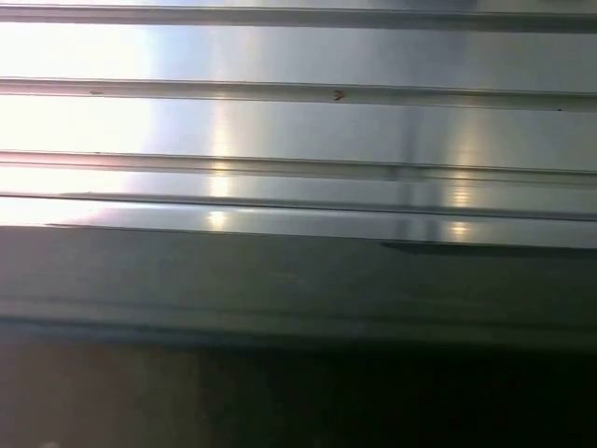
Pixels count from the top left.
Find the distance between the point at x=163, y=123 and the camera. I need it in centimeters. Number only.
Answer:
20.2
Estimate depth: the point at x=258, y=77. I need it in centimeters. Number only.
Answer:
19.7
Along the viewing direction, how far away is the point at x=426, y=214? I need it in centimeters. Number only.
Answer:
20.5
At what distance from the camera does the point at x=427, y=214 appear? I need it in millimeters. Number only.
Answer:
205
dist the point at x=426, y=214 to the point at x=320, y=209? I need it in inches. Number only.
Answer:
2.3
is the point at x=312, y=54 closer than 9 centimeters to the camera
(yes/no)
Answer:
No
